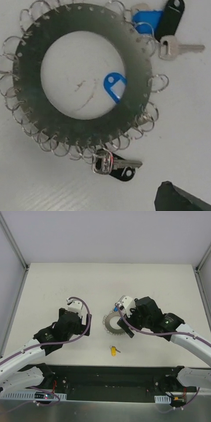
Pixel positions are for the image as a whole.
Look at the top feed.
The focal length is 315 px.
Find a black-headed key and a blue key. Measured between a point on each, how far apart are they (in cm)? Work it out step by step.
Black-headed key: at (115, 167), depth ≈ 32.3 cm
Blue key: at (146, 19), depth ≈ 31.8 cm
Offset in the image plane ≈ 15.3 cm
Depth offset = 32.3 - 31.8 = 0.5 cm
Straight-line distance = sqrt(offset in the image plane^2 + depth offset^2) = sqrt(15.3^2 + 0.5^2) = 15.3 cm
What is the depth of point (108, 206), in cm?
32.6
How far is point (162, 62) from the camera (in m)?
0.328
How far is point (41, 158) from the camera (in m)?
0.311
